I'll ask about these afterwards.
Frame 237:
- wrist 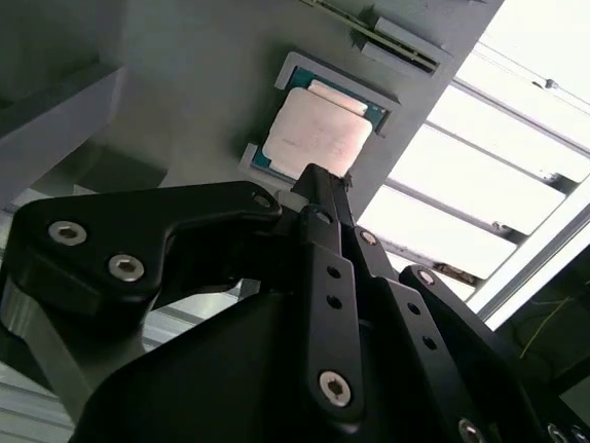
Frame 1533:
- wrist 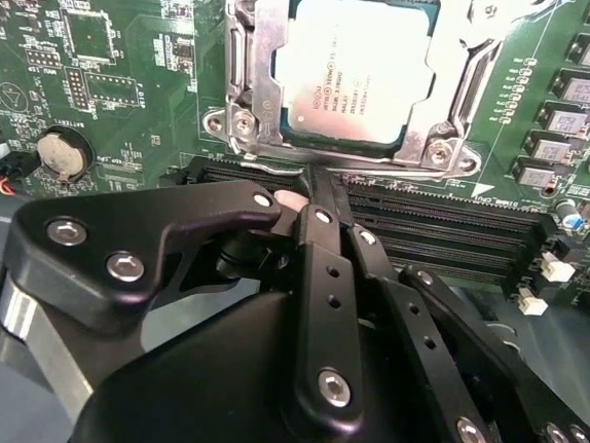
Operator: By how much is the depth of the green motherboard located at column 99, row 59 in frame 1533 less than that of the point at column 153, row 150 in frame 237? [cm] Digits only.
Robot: 6.8
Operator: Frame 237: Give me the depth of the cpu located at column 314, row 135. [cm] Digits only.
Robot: 19.2
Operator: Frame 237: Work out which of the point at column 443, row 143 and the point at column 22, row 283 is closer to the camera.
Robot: point at column 22, row 283
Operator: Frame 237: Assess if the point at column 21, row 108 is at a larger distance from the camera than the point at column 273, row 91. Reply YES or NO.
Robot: NO.
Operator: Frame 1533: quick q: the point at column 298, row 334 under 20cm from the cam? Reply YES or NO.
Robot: YES.
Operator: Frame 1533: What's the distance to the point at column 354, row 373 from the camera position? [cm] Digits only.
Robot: 6.8
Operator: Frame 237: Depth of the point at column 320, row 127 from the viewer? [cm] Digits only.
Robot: 18.9
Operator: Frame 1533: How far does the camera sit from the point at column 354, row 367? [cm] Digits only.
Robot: 6.9
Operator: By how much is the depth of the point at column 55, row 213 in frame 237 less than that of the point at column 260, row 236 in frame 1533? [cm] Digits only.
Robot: 3.4
